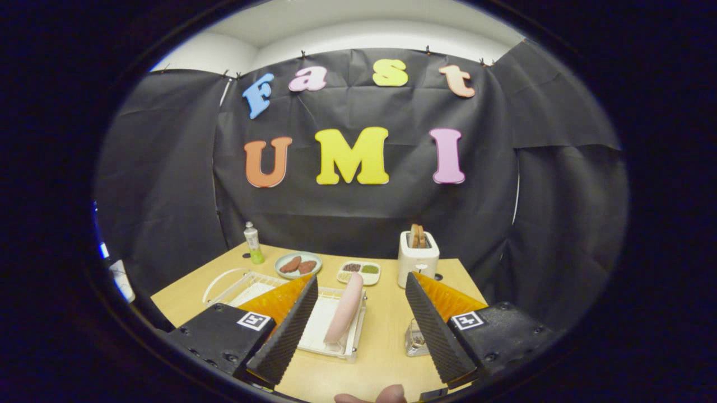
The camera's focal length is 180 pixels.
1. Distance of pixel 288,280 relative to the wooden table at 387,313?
38.5 cm.
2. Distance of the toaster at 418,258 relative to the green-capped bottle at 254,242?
63.4 cm.
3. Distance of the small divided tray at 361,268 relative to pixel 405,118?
80.1 cm.
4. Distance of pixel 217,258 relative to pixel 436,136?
125.6 cm.
